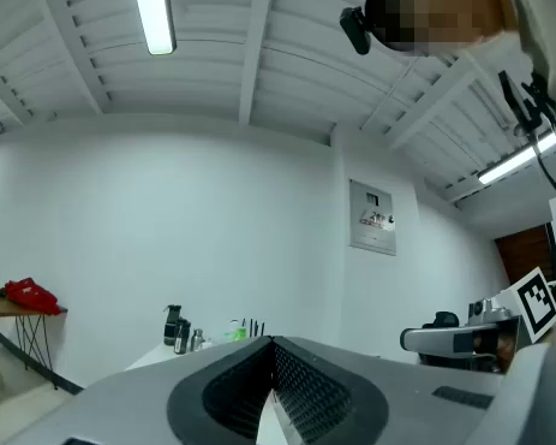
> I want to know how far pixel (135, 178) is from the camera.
129.9 centimetres
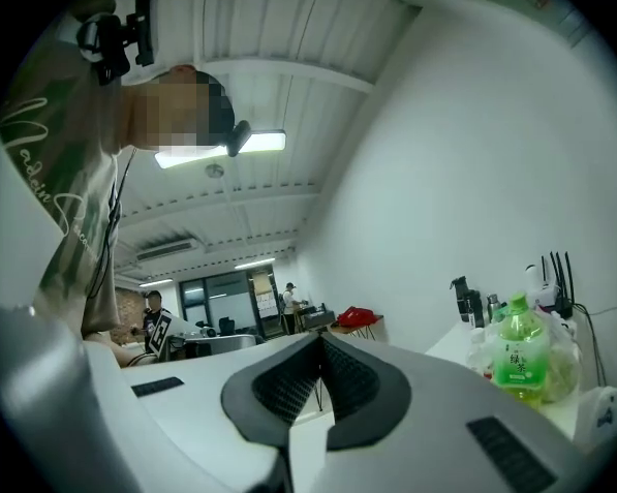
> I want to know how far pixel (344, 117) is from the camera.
146.1 centimetres
